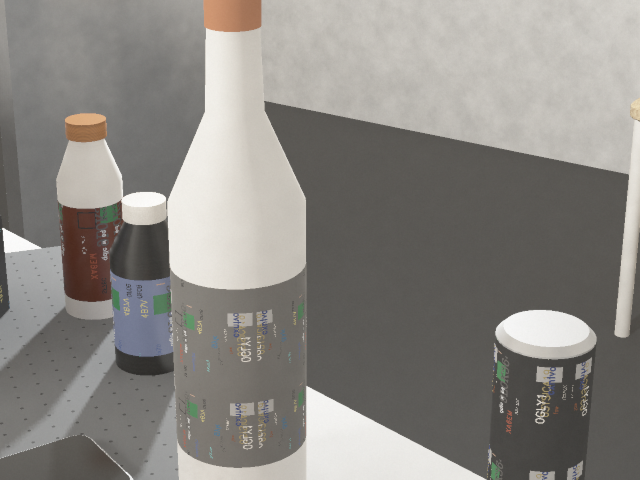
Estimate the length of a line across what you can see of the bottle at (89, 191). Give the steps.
Real size ≈ 15.7 cm
Edge pixels: (85, 113), (97, 319)
Size in pixels = sqrt((97 - 85)^2 + (319 - 113)^2) = 206 px
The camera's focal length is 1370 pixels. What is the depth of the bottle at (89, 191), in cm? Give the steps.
Distance from the camera = focal length * real size / size in pixels = 1370 * 15.7 / 206 = 104.4 cm
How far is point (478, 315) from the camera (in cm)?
272.0
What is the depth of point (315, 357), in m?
2.549
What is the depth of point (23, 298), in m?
1.078
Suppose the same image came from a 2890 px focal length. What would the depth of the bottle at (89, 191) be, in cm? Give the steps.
Distance from the camera = focal length * real size / size in pixels = 2890 * 15.7 / 206 = 220.3 cm
